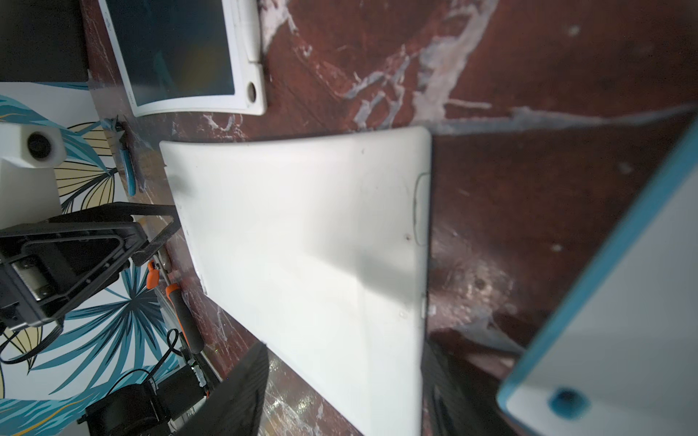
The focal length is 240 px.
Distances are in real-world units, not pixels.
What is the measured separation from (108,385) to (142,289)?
9.12 inches

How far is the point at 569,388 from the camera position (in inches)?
2.47

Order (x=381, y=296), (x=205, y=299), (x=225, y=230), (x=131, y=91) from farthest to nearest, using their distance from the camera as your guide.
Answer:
(x=205, y=299), (x=131, y=91), (x=225, y=230), (x=381, y=296)

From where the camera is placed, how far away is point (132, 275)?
0.597 meters

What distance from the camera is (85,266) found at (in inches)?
7.20

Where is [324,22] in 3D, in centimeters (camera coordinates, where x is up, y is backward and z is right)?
(6.2, -8.4, -0.6)

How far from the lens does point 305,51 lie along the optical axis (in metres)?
0.094

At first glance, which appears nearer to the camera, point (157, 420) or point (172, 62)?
point (172, 62)

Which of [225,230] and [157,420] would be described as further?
[157,420]

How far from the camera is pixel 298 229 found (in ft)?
0.407

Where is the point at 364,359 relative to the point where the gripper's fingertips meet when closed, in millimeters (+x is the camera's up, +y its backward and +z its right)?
(-16, -25, 10)

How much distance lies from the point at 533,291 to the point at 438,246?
0.087 feet

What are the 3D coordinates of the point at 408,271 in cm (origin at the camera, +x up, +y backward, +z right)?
(-1.9, -8.8, 2.3)

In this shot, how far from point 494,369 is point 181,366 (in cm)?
57.9

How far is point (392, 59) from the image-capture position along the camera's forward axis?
0.240ft

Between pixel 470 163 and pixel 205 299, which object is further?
pixel 205 299

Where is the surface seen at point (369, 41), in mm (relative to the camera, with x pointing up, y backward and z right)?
(50, -76, 8)

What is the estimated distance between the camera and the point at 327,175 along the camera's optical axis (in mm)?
101

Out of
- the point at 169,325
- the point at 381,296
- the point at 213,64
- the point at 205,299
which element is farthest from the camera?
the point at 169,325

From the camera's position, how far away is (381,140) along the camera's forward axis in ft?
0.267

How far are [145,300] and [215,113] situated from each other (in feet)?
2.275

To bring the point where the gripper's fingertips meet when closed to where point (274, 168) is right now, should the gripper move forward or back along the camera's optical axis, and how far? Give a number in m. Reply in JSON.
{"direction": "forward", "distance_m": 0.028}

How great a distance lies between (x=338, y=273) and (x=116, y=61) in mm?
346

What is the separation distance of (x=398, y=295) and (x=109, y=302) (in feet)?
2.505

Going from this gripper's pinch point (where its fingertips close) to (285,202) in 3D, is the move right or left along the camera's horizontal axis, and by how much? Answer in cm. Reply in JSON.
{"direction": "left", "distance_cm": 3.0}

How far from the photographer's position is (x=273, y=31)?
10.1 cm

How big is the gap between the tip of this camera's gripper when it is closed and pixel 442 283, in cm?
4.5
